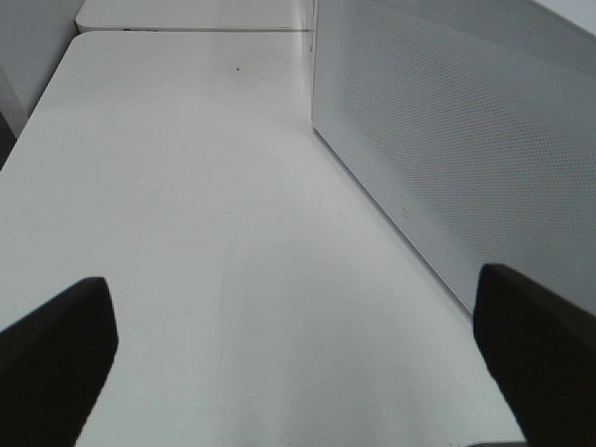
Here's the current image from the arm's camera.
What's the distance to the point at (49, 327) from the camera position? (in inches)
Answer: about 3.7 inches
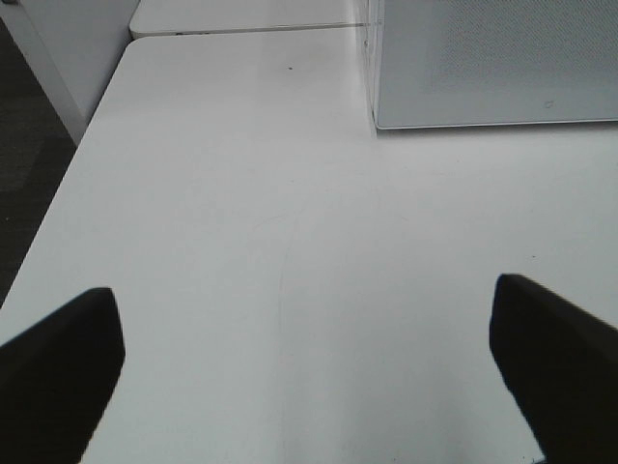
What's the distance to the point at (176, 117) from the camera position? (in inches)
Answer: about 23.4 inches
